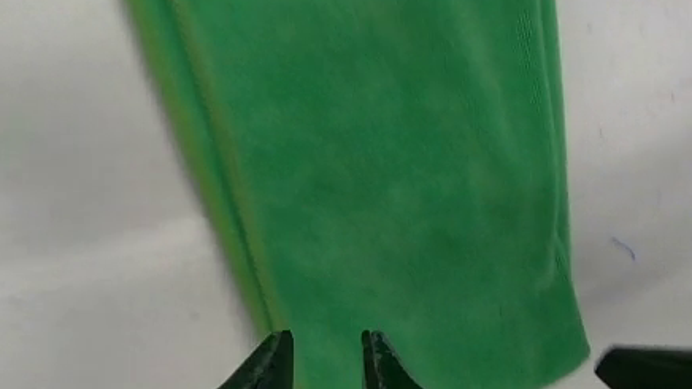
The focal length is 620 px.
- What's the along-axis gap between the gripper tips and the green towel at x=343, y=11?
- Something like 12.8cm.
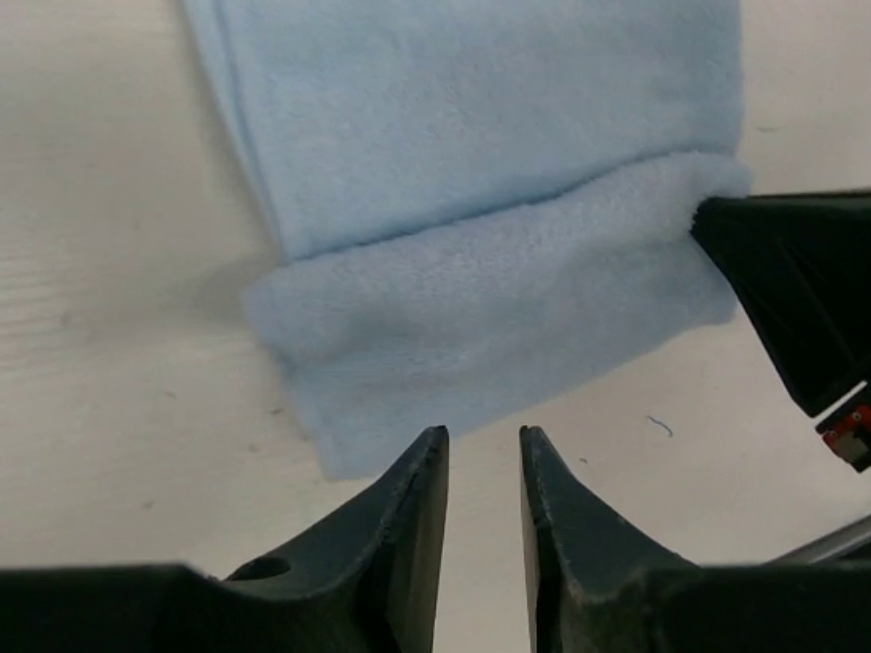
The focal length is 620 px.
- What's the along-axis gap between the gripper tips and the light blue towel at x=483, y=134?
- Something like 9.3cm.
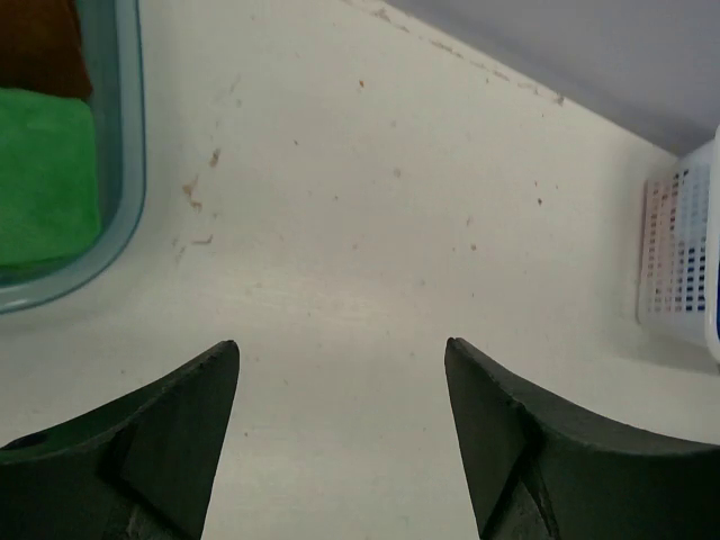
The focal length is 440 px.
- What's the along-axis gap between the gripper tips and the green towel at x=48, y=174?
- Something like 12.0cm.
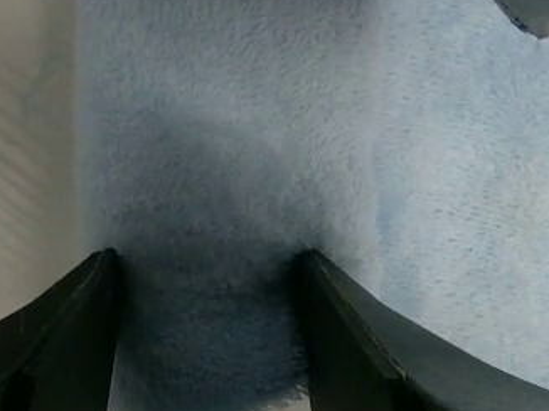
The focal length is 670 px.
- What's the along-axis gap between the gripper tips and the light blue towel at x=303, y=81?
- Something like 3.1cm.
